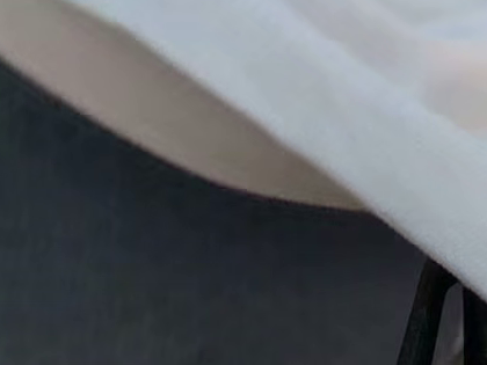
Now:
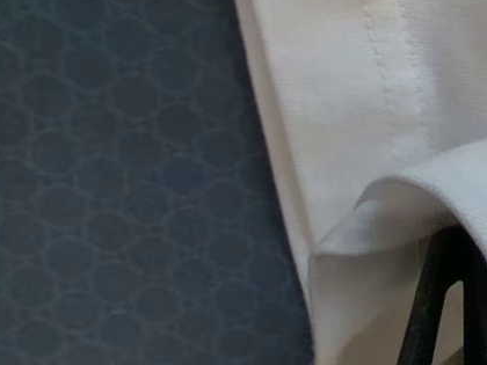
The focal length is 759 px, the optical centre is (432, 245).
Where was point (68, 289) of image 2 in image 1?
out of view
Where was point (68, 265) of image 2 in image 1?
out of view
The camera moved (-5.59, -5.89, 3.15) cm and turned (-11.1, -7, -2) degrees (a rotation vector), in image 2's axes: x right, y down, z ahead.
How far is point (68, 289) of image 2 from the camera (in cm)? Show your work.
In image 1: out of view, so can't triangulate
Estimated depth ≈ 12.2 cm
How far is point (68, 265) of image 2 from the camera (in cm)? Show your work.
In image 1: out of view, so can't triangulate
Estimated depth ≈ 12.1 cm
